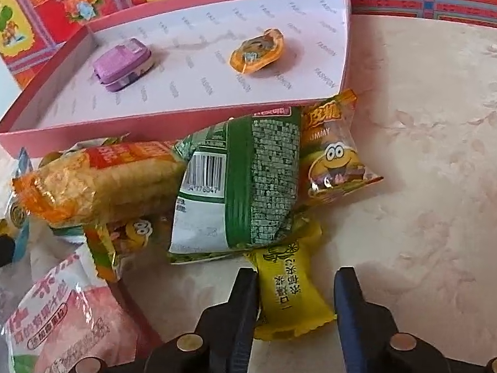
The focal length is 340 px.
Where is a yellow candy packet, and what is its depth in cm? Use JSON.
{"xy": [293, 304], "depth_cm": 11.3}
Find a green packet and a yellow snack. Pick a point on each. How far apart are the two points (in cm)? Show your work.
Green packet: pixel (237, 194), depth ≈ 10.7 cm
Yellow snack: pixel (99, 184), depth ≈ 10.5 cm
Difference in the image plane ≈ 5.1 cm
Depth difference = 10.7 - 10.5 = 0.2 cm
Distance = √(difference in the image plane² + depth difference²) = √(5.1² + 0.2²) = 5.1 cm
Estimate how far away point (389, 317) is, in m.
0.090
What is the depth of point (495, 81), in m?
0.184
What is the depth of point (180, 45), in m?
0.259
